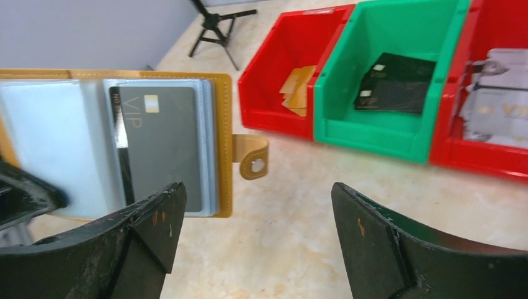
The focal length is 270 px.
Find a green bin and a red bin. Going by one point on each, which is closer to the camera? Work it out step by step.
Green bin: at (411, 28), depth ≈ 32.4 cm
Red bin: at (305, 33), depth ≈ 40.8 cm
Compare the depths: 32.4 < 40.8
Answer: green bin
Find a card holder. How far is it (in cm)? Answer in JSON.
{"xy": [241, 149], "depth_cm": 18.5}
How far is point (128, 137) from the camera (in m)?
0.173
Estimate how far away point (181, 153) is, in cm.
17.8
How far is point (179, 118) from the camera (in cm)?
17.0
